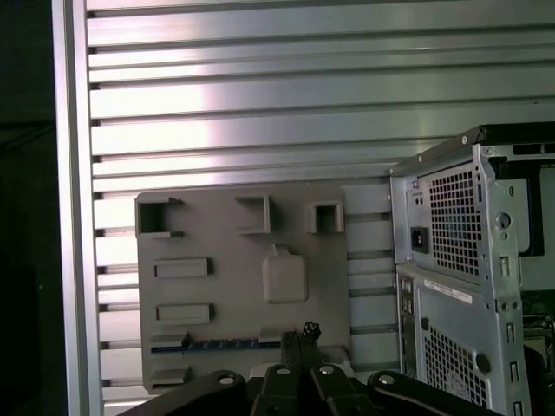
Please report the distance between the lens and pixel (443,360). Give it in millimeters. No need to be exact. 264 mm
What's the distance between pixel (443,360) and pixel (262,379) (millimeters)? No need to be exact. 211 mm
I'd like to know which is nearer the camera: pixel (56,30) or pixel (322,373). Pixel (322,373)
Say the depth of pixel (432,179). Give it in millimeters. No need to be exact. 297 mm
